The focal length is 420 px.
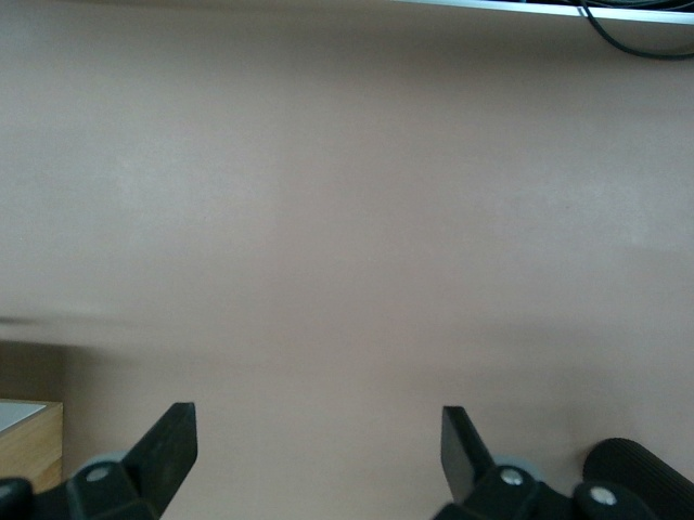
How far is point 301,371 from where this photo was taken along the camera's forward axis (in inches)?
21.95

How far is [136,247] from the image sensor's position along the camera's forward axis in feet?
1.801

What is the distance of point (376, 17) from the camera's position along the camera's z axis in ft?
1.752

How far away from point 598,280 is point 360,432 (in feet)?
1.234

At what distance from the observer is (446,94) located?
1.770 ft

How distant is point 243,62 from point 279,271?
0.274 m

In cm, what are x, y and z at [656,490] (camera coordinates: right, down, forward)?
(33.6, 25.0, 45.6)

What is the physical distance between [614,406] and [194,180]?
636mm

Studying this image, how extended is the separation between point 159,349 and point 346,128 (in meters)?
0.382

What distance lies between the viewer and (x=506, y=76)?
538 millimetres

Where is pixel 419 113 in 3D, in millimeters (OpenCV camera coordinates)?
(90, -192, 541)

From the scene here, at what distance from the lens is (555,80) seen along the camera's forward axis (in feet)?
1.767

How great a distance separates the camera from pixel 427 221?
548 millimetres

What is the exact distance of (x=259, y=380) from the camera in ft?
1.830

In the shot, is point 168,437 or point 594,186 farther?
point 594,186

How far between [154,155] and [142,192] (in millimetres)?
51

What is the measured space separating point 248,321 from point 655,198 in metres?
0.560

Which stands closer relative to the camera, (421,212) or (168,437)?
(168,437)

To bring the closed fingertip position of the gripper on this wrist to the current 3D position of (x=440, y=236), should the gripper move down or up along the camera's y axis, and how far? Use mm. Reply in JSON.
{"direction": "up", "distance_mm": 92}

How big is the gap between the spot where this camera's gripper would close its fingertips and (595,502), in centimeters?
9.7

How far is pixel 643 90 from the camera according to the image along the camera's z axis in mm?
539

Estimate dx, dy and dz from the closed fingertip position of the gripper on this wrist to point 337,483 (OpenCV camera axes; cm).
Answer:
(-0.5, 24.1, 40.1)

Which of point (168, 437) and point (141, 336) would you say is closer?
point (168, 437)

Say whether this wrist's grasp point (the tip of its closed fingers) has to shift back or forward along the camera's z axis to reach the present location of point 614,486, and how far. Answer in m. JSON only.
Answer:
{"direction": "back", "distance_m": 0.066}

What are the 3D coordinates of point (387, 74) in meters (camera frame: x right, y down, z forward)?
(0.049, -0.242, 0.538)
